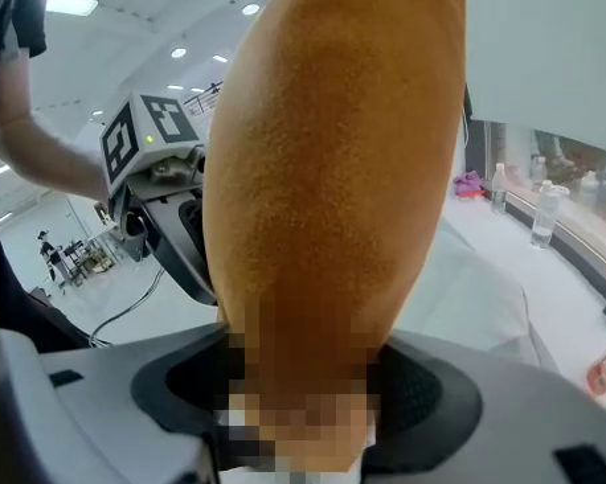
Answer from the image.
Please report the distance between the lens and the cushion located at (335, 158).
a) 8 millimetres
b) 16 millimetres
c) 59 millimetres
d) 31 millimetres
c)
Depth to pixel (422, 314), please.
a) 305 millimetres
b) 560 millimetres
b)
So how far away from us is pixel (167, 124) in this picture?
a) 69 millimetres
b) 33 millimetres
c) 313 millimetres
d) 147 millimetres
d)
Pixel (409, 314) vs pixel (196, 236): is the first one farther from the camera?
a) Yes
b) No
a)
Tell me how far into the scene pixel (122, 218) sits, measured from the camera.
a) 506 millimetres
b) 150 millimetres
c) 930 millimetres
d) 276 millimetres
b)
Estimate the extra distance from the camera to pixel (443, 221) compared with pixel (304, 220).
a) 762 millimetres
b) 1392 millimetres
a)
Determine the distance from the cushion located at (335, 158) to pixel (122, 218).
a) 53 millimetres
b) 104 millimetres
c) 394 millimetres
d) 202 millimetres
d)
